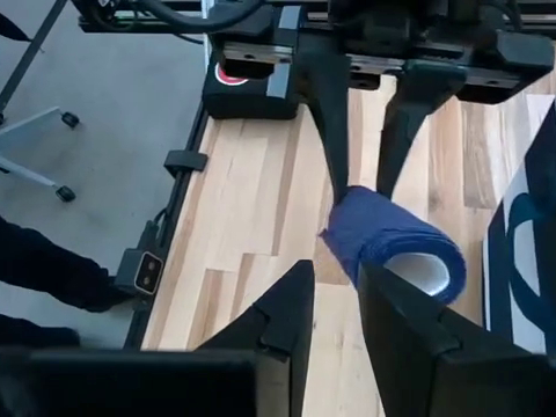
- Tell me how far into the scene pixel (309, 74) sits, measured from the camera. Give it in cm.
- 20.0 cm
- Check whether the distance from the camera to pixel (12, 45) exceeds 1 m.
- yes
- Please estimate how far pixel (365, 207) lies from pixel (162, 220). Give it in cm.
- 38.7 cm
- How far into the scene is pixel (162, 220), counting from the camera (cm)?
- 50.3 cm
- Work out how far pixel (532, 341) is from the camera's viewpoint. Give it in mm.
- 262 mm
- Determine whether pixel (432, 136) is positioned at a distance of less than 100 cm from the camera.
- yes
